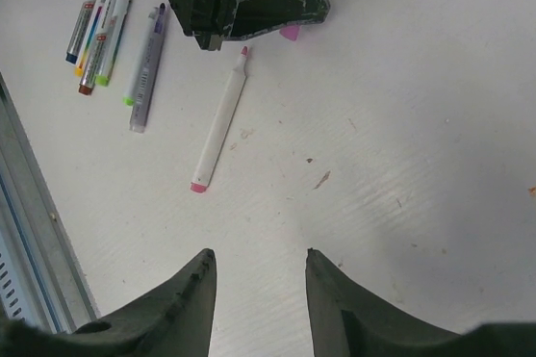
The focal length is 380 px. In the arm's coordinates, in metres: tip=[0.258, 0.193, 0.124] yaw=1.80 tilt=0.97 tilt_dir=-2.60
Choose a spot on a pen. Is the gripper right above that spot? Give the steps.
Pen: pixel (155, 42)
Spot straight below the gripper: (330, 243)
Offset right in the picture ≈ -0.140 m
Offset up in the picture ≈ 0.157 m
Picture right, in the arm's axes = (cos(yaw), sin(yaw)) = (cos(1.80), sin(1.80)) = (-0.227, 0.974)
Picture up, in the arm's axes = (-sin(yaw), cos(yaw)) = (-0.974, -0.227)
Move = offset right × picture right + offset up × picture up = -0.140 × (-0.227, 0.974) + 0.157 × (-0.974, -0.227) = (-0.121, -0.172) m
Target = tip + move = (0.258, 0.193) + (-0.121, -0.172) = (0.137, 0.021) m
Length of the move = √((-0.121)² + (-0.172)²) = 0.210 m
Lined up (within 0.02 m)? 0.210 ≥ 0.02, so no
